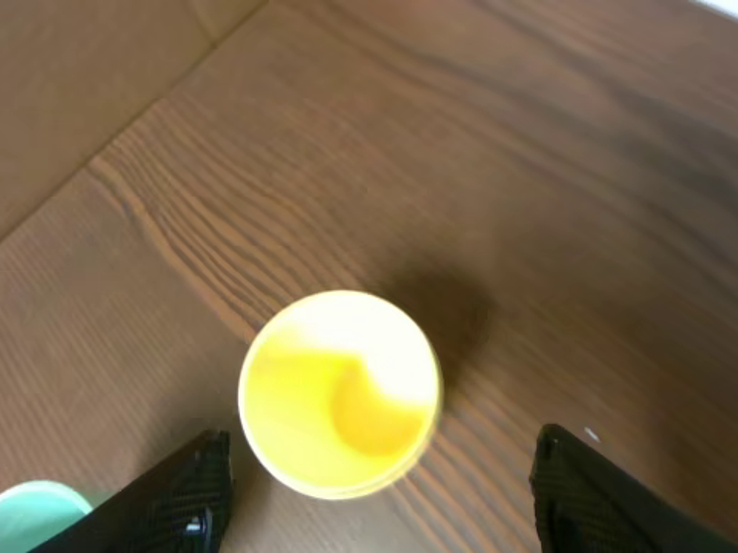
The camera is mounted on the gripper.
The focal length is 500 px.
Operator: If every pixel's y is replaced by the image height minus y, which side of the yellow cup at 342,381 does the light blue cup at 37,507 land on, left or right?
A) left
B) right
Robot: A
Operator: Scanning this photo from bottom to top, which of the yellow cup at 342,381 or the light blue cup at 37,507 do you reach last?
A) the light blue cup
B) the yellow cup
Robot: B
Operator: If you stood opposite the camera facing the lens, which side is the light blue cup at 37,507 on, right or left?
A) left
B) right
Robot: B
